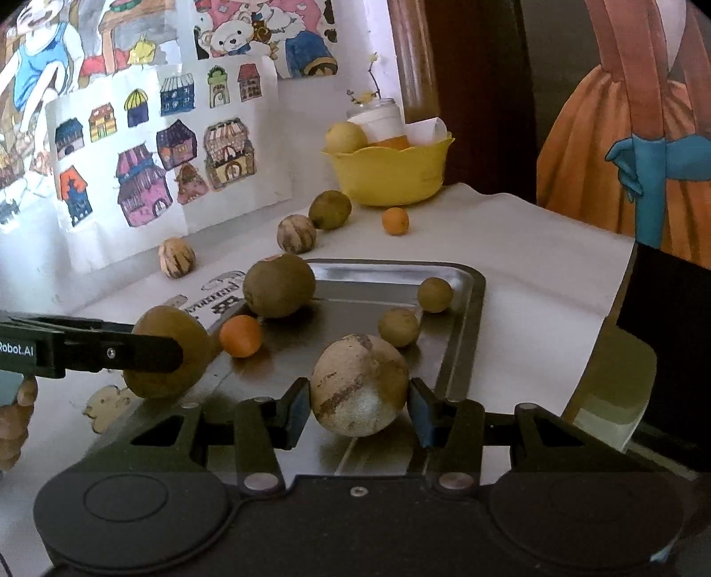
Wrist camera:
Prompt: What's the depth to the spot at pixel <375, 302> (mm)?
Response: About 277 millimetres

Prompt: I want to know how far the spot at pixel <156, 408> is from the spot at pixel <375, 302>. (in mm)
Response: About 191 millimetres

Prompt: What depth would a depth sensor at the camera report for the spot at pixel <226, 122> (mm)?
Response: About 412 millimetres

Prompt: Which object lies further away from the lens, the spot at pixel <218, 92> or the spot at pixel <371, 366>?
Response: The spot at pixel <218, 92>

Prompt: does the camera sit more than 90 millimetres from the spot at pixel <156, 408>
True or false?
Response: True

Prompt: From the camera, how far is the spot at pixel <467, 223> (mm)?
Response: About 403 millimetres

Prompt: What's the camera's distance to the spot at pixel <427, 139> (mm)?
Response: About 454 millimetres

